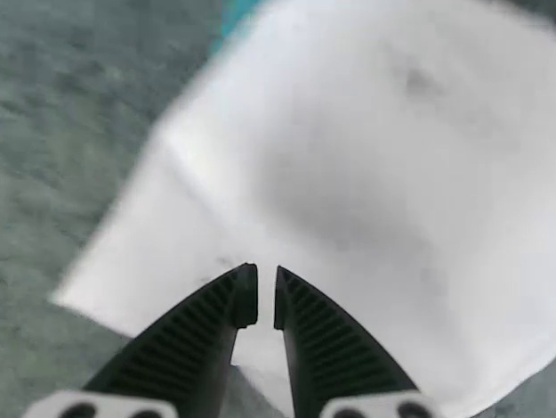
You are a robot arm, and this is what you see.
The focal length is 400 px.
| the folded white shirt at pixel (350,175) camera depth (metres) | 0.206 |
| depth separation the spot at pixel (382,389) to the spot at pixel (399,236) (metres) | 0.135 |
| the spot at pixel (100,354) depth from viewpoint (metres) | 0.235 |
| the spot at pixel (91,252) depth (metres) | 0.217 |
| direct distance the spot at pixel (38,316)–the folded white shirt at pixel (350,175) (metres) | 0.188 |
| the spot at pixel (25,199) depth from viewpoint (metres) | 0.207 |
| spatial distance the spot at pixel (399,236) to the spot at pixel (25,199) (metres) | 0.196 |
